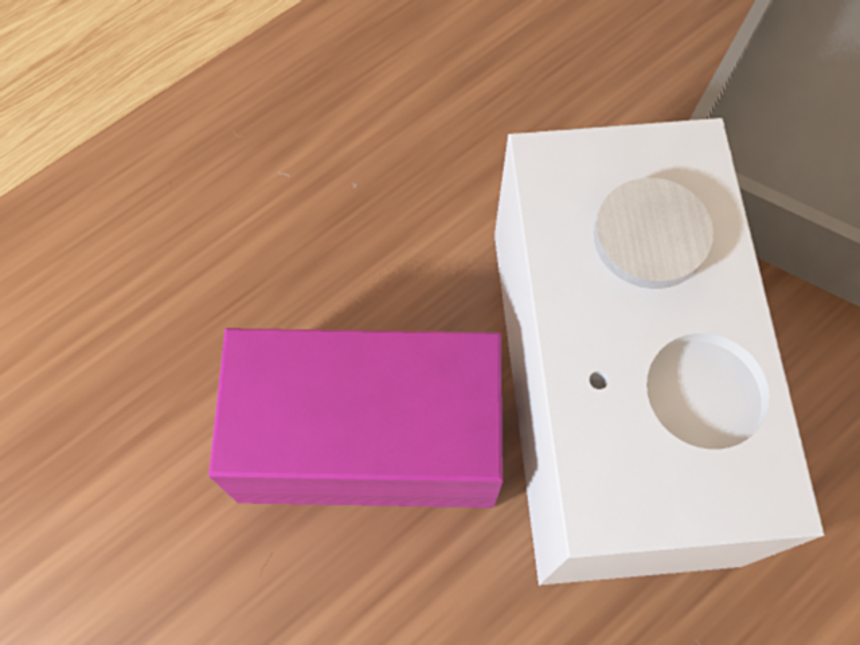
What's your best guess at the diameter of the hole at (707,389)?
0.04 metres.
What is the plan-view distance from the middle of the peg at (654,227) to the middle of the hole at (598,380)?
0.05 metres.
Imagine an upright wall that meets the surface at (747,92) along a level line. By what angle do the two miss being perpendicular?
0°.
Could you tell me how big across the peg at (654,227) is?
0.04 metres.
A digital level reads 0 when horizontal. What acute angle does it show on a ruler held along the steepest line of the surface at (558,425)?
1°.
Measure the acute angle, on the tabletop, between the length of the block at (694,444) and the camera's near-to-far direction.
4°.
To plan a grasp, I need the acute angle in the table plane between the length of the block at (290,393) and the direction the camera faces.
88°.
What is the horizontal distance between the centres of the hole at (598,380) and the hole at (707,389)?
0.03 metres.
